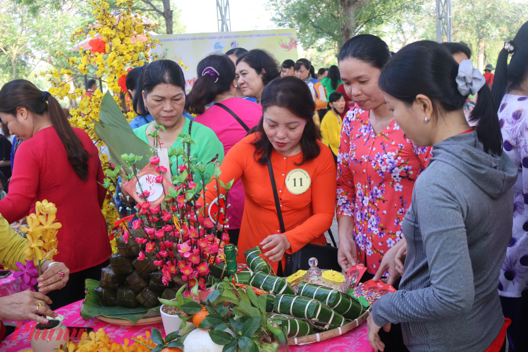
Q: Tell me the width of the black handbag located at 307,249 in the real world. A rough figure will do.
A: 20 cm
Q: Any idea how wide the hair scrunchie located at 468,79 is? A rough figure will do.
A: 8 cm
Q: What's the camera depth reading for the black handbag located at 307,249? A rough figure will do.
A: 206 cm
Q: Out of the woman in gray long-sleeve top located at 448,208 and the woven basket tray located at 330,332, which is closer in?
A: the woman in gray long-sleeve top
